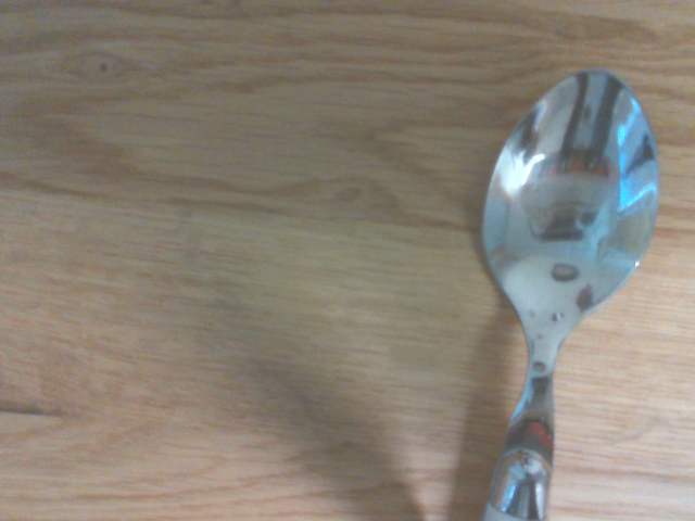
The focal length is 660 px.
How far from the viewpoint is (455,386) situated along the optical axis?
0.150 meters

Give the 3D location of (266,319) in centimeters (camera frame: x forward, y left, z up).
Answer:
(15.0, 1.9, -1.5)

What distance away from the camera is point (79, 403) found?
0.153m

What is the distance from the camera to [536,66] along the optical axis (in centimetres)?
14.6

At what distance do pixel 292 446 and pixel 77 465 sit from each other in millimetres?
50

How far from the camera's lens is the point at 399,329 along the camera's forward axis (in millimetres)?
150

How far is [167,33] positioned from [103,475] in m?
0.102

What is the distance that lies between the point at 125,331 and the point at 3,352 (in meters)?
0.028

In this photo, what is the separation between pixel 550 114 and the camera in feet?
0.446

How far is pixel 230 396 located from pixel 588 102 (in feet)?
0.328

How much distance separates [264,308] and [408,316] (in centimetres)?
3.3

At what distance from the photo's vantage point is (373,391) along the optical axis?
0.494 feet

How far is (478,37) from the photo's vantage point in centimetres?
14.6

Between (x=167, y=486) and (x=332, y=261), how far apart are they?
0.064m

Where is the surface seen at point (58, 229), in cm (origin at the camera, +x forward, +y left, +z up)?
(15.0, 6.6, 0.6)

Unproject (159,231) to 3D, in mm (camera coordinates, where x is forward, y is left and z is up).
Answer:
(150, 43, 5)

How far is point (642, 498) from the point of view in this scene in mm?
150

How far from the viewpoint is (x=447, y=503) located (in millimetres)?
152
